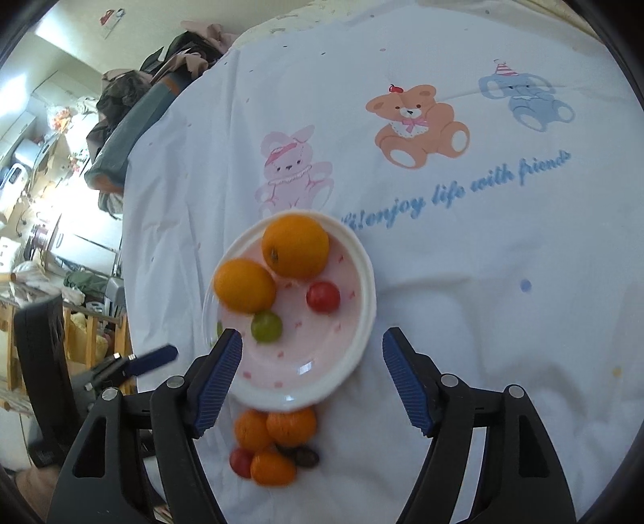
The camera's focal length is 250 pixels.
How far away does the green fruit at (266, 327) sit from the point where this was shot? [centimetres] about 22.6 cm
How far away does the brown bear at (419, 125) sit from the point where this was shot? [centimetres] about 22.0 cm
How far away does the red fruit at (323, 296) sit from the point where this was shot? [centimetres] about 20.8 cm
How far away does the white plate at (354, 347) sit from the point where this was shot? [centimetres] about 18.1 cm
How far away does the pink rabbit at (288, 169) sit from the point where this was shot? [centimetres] about 30.0 cm
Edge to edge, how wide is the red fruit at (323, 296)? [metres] about 0.029 m
